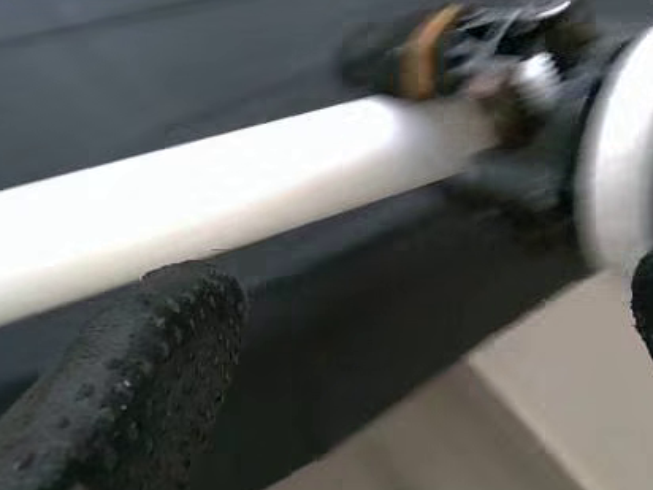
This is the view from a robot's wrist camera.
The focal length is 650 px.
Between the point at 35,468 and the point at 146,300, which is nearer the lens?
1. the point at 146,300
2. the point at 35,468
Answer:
2
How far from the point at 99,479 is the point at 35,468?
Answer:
0.6 centimeters
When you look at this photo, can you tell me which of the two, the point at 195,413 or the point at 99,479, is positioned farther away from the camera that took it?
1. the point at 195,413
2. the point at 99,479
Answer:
1
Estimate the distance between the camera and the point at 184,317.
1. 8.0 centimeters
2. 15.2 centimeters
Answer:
1
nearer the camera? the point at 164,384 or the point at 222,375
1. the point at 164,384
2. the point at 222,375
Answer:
1
